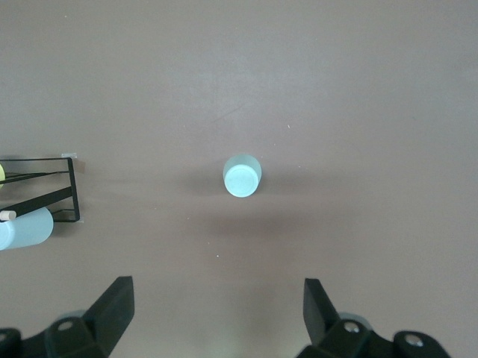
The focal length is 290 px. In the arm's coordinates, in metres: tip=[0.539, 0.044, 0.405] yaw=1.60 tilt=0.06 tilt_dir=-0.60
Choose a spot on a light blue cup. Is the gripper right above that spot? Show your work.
Light blue cup: pixel (243, 171)
Where the gripper would land: (239, 184)
Offset right in the image ≈ 0.007 m
Offset up in the image ≈ 0.023 m
Image right, in the arm's axes = (cos(yaw), sin(yaw)) = (cos(1.60), sin(1.60)) = (-0.029, 1.000)
Image up, in the arm's axes = (-sin(yaw), cos(yaw)) = (-1.000, -0.029)
Move = offset right × image right + offset up × image up = 0.007 × (-0.029, 1.000) + 0.023 × (-1.000, -0.029) = (-0.023, 0.006) m
Target = tip + move = (0.539, 0.044) + (-0.023, 0.006) = (0.516, 0.050) m
Distance to move = √((-0.023)² + 0.006²) = 0.024 m
Lined up (within 0.02 m)? 0.024 ≥ 0.02, so no
